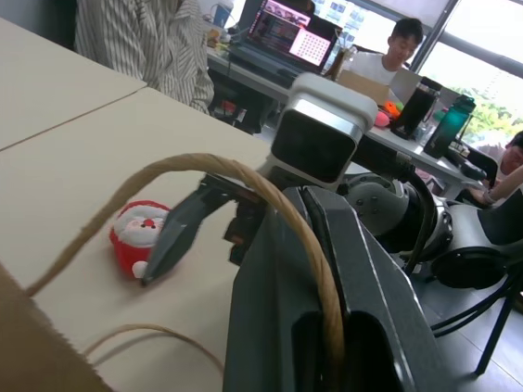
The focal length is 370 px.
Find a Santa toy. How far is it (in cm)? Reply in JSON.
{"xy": [138, 235], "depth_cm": 30.3}
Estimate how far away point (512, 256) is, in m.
0.313
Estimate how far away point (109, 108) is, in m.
0.562
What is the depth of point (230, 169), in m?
0.075
